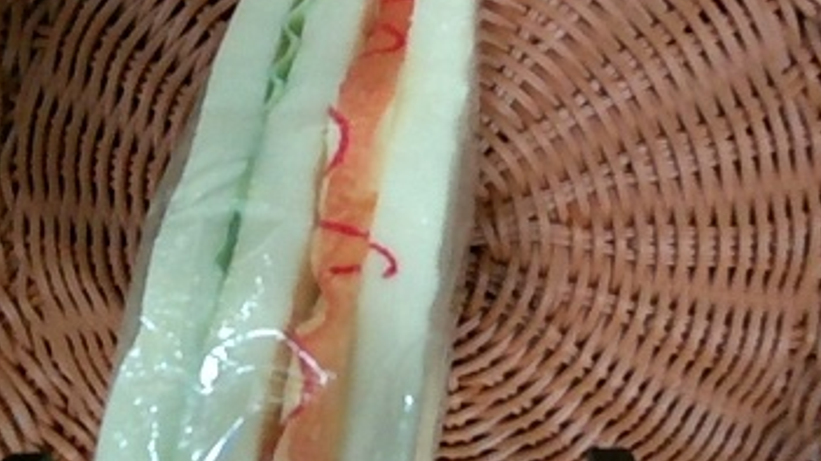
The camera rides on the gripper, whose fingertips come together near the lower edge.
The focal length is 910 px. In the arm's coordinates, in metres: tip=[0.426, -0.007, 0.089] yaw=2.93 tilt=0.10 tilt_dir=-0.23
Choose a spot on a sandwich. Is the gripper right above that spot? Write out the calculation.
Sandwich: at (295, 319)
Where the gripper would land: (371, 454)
Error right in the image ~ -0.010 m
Error up in the image ~ 0.029 m
Image right, in the arm's axes = (cos(yaw), sin(yaw)) = (cos(2.93), sin(2.93)) = (-0.978, 0.210)
Image up, in the arm's axes = (-sin(yaw), cos(yaw)) = (-0.210, -0.978)
Move = error right * image right + error up * image up = -0.010 * (-0.978, 0.210) + 0.029 * (-0.210, -0.978) = (0.004, -0.030) m
New position = tip + move = (0.426, -0.007) + (0.004, -0.030) = (0.430, -0.037) m
Distance to move = sqrt(0.004**2 + (-0.030)**2) = 0.030 m
Lined up (within 0.02 m)? 0.030 >= 0.02, so no
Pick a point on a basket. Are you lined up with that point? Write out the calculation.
Basket: at (808, 179)
Where the gripper would land: (371, 454)
Error right in the image ~ 0.095 m
Error up in the image ~ 0.038 m
Image right, in the arm's axes = (cos(yaw), sin(yaw)) = (cos(2.93), sin(2.93)) = (-0.978, 0.210)
Image up, in the arm's axes = (-sin(yaw), cos(yaw)) = (-0.210, -0.978)
Move = error right * image right + error up * image up = 0.095 * (-0.978, 0.210) + 0.038 * (-0.210, -0.978) = (-0.101, -0.017) m
New position = tip + move = (0.426, -0.007) + (-0.101, -0.017) = (0.325, -0.024) m
Distance to move = sqrt((-0.101)**2 + (-0.017)**2) = 0.102 m
Lined up (within 0.02 m)? 0.102 >= 0.02, so no
